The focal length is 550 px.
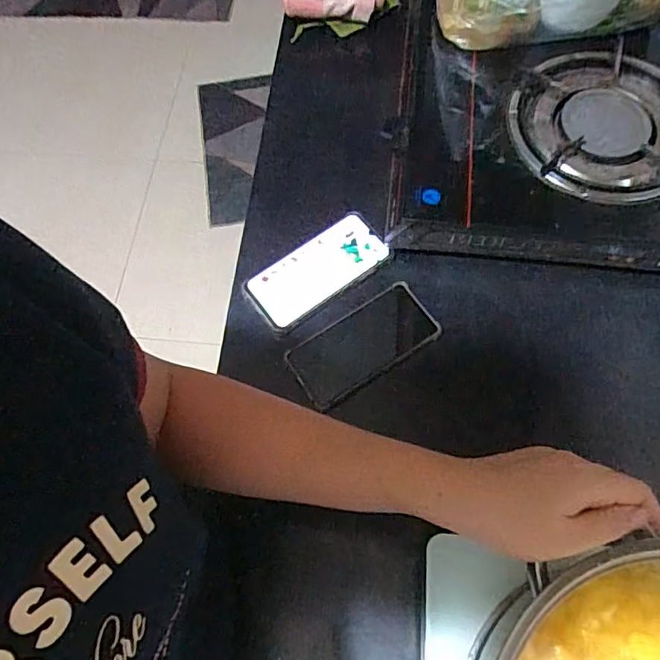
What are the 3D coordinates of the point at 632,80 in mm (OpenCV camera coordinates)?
(338, -279, 609)

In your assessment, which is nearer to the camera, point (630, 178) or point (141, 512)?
point (141, 512)

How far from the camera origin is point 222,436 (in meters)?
0.377

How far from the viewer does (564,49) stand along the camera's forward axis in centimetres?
63.9

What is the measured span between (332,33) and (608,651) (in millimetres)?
804

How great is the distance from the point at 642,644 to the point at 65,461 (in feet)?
1.139

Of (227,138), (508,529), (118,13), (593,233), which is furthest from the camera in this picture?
(118,13)

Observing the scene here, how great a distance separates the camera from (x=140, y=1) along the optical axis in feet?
6.845

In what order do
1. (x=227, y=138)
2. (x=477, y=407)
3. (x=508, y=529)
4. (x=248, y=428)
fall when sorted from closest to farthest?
(x=508, y=529) < (x=248, y=428) < (x=477, y=407) < (x=227, y=138)

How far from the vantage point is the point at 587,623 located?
339mm

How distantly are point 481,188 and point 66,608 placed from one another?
50.9cm

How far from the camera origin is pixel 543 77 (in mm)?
597

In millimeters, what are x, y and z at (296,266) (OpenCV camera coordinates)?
(-39, -74, 635)

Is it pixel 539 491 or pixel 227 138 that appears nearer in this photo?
pixel 539 491

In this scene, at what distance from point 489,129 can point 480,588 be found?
1.903 feet

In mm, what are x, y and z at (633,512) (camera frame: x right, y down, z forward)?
(184, 111, 331)

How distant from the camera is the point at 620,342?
589 millimetres

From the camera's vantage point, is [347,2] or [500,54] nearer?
[500,54]

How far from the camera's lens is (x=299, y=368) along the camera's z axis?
586 millimetres

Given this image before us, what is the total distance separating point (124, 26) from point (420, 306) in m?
2.083

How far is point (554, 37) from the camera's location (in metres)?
0.627

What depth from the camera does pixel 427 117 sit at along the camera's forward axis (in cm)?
79.1

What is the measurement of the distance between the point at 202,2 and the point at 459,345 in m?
1.948
